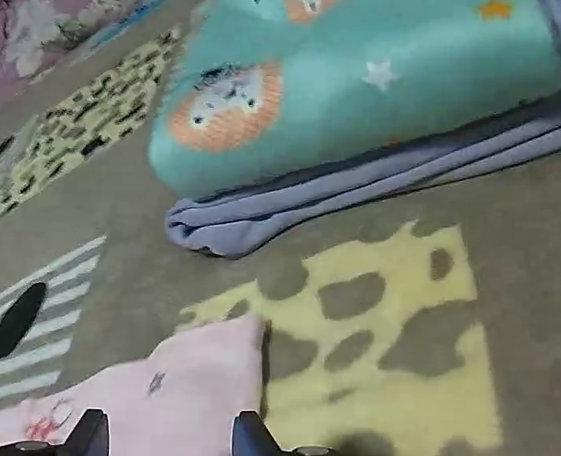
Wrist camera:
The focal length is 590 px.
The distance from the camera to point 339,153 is 9.9 in.
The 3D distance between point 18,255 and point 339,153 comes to 13.3 in.
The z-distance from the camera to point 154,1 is 37.9 in.
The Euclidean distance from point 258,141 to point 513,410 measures 6.0 in.
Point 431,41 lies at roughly 8.3 in from the camera.
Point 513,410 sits 6.4 in from the camera.
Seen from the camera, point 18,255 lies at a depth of 18.6 in.
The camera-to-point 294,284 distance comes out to 10.1 in.
